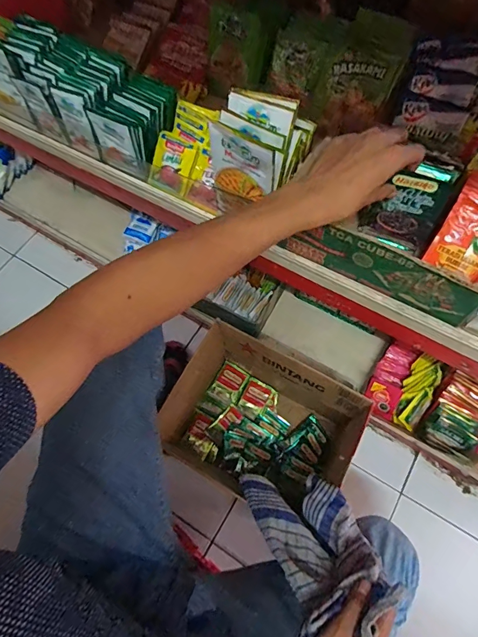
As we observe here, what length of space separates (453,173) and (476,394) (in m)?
0.538

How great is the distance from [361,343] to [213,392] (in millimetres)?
367

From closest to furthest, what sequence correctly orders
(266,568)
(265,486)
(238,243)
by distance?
1. (238,243)
2. (266,568)
3. (265,486)

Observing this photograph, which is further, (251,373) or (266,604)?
(251,373)

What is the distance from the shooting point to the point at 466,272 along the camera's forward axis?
45.6 centimetres

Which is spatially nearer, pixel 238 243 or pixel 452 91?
pixel 238 243

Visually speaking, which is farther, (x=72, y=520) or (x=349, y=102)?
(x=349, y=102)

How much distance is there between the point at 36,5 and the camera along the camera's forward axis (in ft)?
2.375

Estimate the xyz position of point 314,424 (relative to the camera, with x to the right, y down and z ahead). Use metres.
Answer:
(0.173, 0.243, 0.884)

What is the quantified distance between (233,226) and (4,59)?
482 millimetres

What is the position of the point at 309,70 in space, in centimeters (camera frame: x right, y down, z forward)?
(10.7, -37.8, 58.9)

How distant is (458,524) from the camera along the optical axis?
2.724ft

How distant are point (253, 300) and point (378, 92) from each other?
46.4cm

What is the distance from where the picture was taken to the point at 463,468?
78.0 cm

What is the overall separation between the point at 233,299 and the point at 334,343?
263 millimetres

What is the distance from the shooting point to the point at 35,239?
3.822ft

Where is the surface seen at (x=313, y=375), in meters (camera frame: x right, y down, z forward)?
(0.140, 0.106, 0.723)

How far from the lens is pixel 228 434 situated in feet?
2.903

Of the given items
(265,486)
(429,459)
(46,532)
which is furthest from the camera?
(429,459)

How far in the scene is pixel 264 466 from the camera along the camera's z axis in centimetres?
85.8

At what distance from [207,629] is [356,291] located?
16.89 inches

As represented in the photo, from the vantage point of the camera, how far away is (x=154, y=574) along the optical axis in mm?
450

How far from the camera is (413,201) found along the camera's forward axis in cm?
46.6
